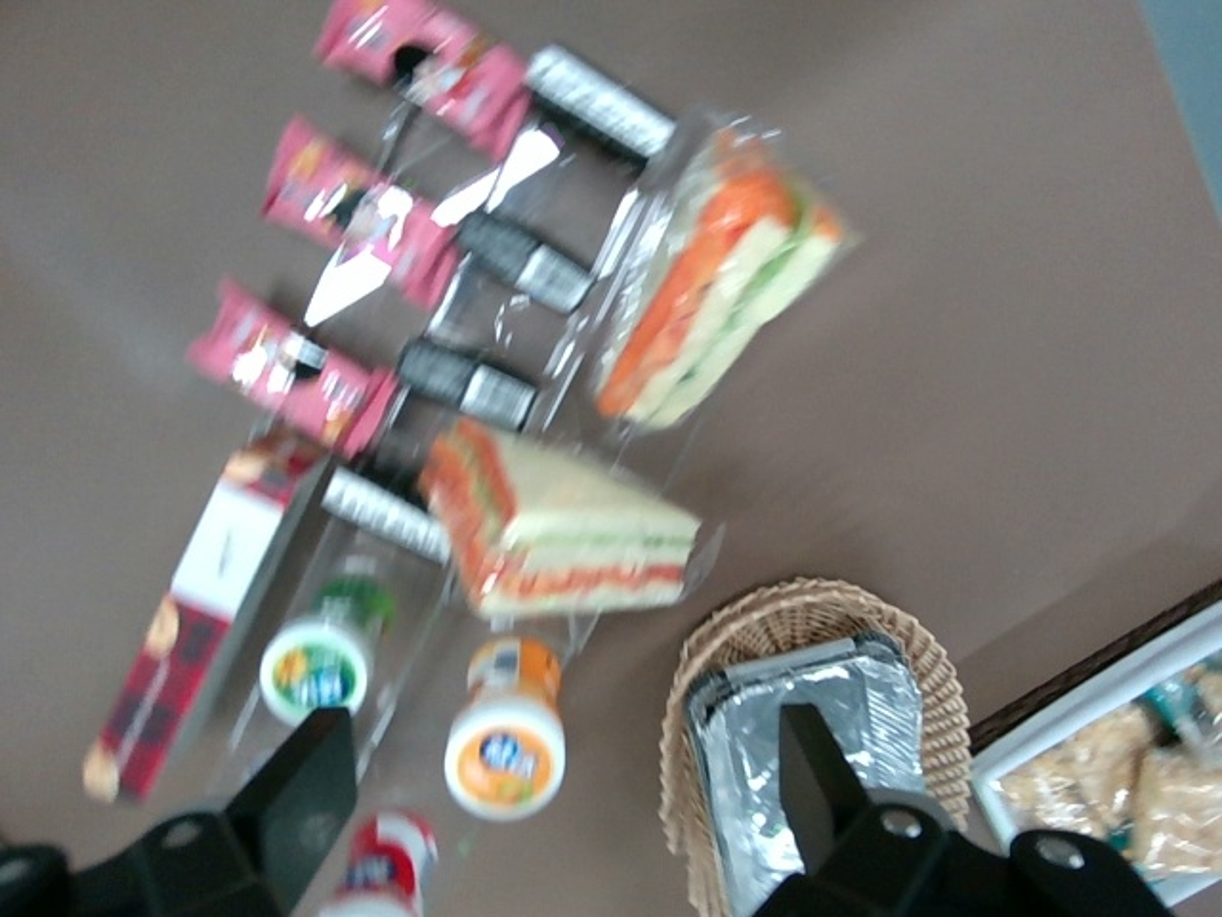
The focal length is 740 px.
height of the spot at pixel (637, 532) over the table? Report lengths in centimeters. 20.0
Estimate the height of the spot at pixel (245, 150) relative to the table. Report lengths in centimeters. 0.0
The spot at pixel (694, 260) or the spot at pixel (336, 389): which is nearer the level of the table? spot at pixel (336, 389)
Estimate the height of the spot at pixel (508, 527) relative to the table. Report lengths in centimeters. 25.3
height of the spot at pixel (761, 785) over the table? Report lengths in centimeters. 9.3
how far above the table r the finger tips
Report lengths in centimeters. 39.0
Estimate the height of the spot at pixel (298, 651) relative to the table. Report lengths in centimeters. 17.2
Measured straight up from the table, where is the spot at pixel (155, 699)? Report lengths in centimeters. 11.3
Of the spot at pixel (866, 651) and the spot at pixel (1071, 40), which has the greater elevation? spot at pixel (866, 651)
